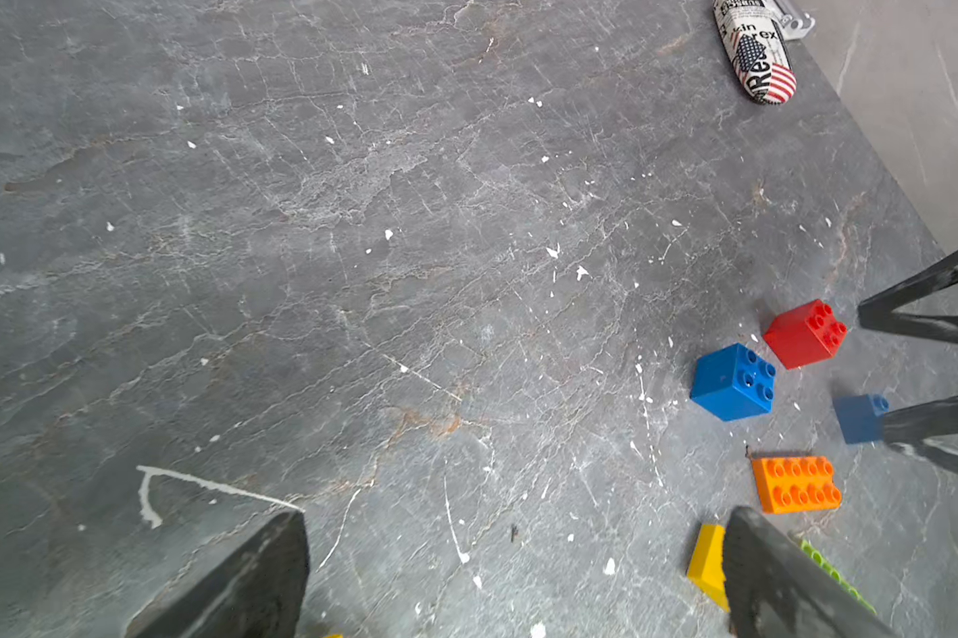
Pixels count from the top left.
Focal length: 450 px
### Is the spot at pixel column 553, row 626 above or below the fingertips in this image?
Below

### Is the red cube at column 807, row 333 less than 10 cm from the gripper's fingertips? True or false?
False

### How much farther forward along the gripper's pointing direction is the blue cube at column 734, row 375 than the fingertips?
Approx. 16.9 cm

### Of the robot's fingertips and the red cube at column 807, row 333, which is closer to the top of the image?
The red cube at column 807, row 333

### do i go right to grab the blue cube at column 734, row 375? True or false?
True

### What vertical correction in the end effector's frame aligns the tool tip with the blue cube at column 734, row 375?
Down by 8.8 cm

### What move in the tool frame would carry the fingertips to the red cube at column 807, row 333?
Right by 21.5 cm, down by 9.1 cm, forward by 21.9 cm

